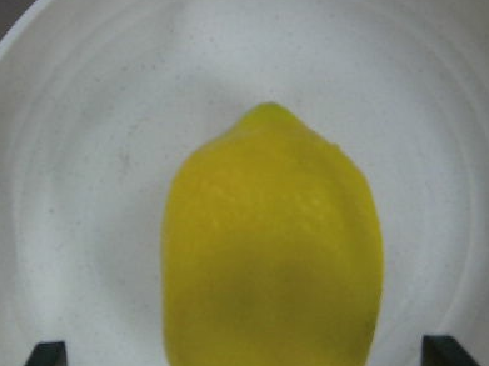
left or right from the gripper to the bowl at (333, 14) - Right.
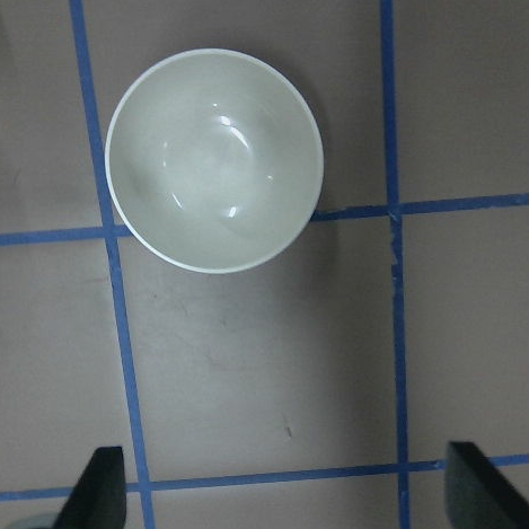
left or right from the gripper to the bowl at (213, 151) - Left.
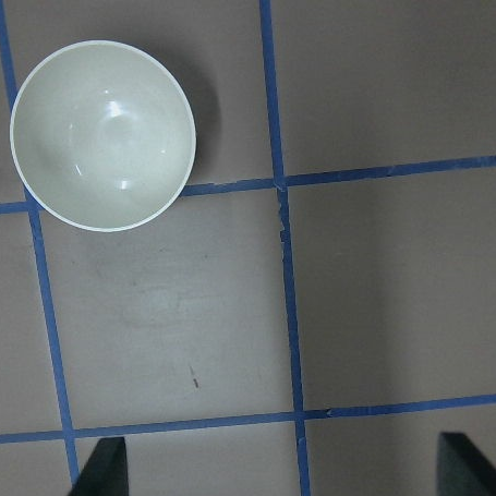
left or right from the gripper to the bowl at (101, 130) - Left.
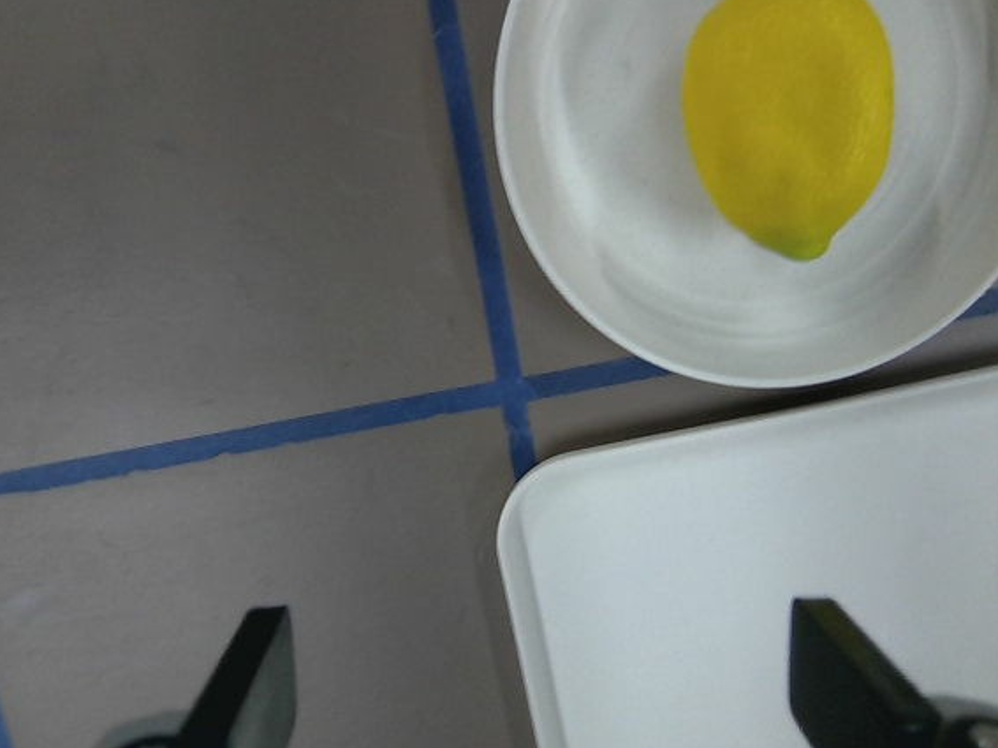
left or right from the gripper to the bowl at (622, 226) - Right.
